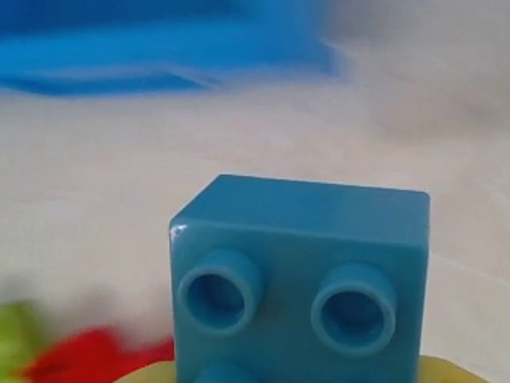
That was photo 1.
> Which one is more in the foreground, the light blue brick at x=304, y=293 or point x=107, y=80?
light blue brick at x=304, y=293
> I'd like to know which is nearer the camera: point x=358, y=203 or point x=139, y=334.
point x=358, y=203
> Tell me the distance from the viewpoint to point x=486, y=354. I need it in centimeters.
19.7
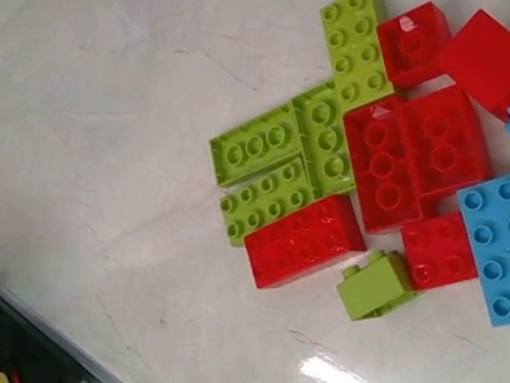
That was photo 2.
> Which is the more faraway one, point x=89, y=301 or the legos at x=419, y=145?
point x=89, y=301
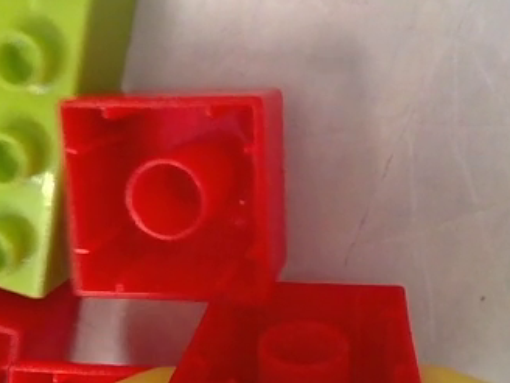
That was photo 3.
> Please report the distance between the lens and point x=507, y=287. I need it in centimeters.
10.9
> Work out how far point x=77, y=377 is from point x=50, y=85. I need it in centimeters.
4.8
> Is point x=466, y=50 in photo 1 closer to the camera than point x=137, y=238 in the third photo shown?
No.
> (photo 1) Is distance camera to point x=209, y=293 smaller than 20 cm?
Yes.
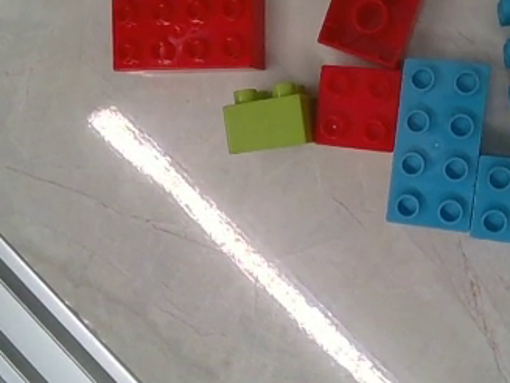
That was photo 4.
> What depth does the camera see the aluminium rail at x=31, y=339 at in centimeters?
31.9
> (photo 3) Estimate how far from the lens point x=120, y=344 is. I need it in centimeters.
12.8
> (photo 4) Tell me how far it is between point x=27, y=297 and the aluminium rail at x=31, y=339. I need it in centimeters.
2.2
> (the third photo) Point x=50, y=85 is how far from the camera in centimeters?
9.7
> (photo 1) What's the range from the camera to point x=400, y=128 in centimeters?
20.7
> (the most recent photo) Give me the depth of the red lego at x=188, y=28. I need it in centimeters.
25.4
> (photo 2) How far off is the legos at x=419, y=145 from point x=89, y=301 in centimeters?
28.1
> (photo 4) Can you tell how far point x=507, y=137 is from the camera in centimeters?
23.5
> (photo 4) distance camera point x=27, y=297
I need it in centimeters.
31.7
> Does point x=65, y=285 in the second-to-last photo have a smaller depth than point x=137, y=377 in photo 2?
Yes.
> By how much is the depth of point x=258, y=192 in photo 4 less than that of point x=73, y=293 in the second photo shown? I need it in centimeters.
20.2
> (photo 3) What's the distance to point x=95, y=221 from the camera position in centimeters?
10.1
